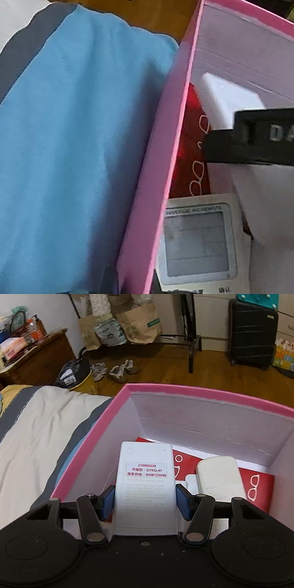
Operator: Looking at this photo, is the grey screen at [197, 242] or the surface at [98, 108] farther from where the picture was taken?
Robot: surface at [98, 108]
Operator: How far away does the surface at [218, 101] sit from the point where this was shot (centimeters)? Number only.
Robot: 23.7
Operator: how far behind the surface at [48, 256], depth-wise, is the surface at [30, 114] (centimeters)? Number only.
Robot: 5.4
Operator: Who's closer to the camera, the surface at [213, 85] or the surface at [291, 286]?
Robot: surface at [291, 286]
Operator: Is the surface at [237, 288] in excess of 10 cm from the lens?
Robot: yes
Operator: how far the grey screen at [197, 242] from the surface at [218, 101]
(Unit: centimeters) Number only.
Robot: 9.7
